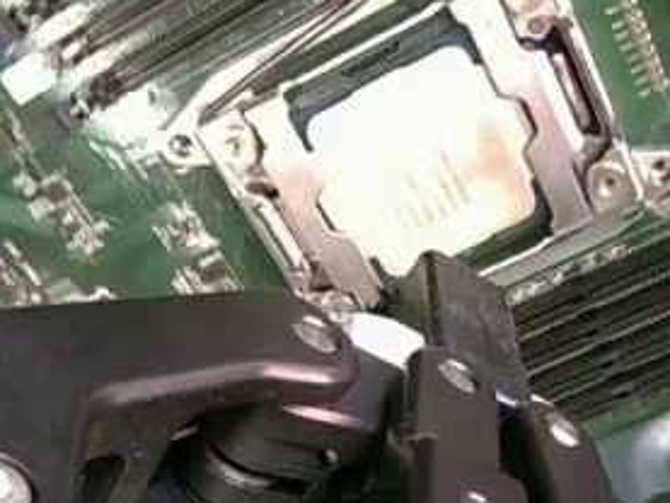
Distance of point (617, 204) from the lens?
about 219 millimetres
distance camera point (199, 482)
about 106 millimetres
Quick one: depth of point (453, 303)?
about 143 millimetres
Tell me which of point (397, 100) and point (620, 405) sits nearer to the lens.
point (397, 100)
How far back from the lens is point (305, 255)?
about 227 millimetres
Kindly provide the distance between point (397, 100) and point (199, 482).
about 121 millimetres
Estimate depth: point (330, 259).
about 226 millimetres
